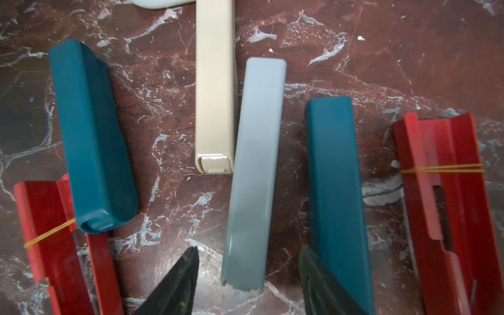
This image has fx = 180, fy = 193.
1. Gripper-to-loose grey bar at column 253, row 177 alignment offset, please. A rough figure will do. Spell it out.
zero centimetres to the right, three centimetres up
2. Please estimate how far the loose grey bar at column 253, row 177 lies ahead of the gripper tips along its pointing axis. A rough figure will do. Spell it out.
three centimetres
